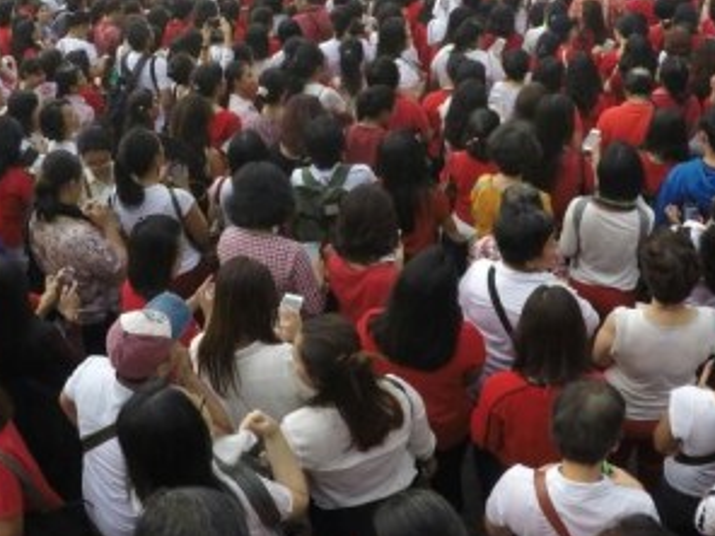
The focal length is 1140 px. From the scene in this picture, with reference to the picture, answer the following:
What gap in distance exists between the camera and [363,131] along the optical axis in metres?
5.88

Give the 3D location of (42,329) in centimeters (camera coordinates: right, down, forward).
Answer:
(-102, 20, 379)

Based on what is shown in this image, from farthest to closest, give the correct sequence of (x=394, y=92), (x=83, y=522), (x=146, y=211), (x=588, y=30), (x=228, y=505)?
(x=588, y=30), (x=394, y=92), (x=146, y=211), (x=83, y=522), (x=228, y=505)

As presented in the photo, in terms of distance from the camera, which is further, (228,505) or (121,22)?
(121,22)

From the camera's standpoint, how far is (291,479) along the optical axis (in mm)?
3135

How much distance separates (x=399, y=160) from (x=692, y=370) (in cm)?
173

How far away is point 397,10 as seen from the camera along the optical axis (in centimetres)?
869

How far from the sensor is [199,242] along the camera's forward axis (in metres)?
5.13

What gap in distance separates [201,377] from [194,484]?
75cm

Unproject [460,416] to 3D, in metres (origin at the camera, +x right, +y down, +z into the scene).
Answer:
(0.35, 0.50, 3.86)

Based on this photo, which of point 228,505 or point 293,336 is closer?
point 228,505

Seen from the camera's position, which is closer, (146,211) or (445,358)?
(445,358)

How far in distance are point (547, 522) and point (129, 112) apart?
14.3 ft

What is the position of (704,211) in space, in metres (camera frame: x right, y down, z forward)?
(1.50, -0.25, 4.85)

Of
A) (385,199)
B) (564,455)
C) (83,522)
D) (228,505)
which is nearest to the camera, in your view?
(228,505)

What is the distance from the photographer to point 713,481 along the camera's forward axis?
3.38 metres

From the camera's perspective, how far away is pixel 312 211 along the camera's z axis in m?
4.90

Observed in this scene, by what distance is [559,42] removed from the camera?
789cm

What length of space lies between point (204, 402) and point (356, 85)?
419 centimetres

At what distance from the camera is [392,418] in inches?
129

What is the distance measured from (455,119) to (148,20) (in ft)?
12.9

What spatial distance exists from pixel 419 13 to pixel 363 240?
20.3 feet

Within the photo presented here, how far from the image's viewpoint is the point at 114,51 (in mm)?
9251
